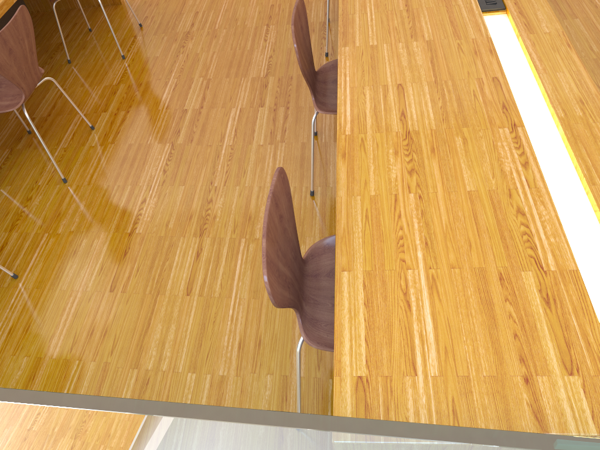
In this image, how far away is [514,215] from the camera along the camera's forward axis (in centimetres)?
123

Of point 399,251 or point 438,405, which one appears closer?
point 438,405

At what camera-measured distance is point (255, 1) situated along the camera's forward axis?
3558mm

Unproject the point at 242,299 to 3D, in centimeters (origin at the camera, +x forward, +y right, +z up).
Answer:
(190, -21, -27)

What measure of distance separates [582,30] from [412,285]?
183 cm

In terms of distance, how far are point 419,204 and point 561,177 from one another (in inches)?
14.8

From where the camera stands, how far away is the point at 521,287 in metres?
1.10

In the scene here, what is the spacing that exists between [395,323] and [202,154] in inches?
65.4

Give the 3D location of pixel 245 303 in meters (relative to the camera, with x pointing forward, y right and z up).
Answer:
(1.89, -0.20, -0.28)

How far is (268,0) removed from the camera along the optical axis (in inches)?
140

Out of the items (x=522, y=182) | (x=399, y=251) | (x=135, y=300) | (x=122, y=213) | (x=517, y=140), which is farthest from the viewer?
(x=122, y=213)

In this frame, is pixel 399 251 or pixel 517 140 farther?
pixel 517 140

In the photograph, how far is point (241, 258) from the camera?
2.03 metres

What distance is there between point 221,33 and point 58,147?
1.27 m

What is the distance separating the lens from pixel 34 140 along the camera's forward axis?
2751 mm

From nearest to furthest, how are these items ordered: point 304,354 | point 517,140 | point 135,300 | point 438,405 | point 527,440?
point 527,440 → point 438,405 → point 517,140 → point 304,354 → point 135,300

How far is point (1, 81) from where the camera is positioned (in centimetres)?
245

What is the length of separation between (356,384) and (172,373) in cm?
93

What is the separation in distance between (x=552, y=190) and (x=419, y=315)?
52cm

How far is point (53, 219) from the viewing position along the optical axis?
2316mm

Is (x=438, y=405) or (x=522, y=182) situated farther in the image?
(x=522, y=182)

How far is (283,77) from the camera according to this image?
287cm

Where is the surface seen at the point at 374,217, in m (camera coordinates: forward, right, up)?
(1.28, 0.18, 0.02)
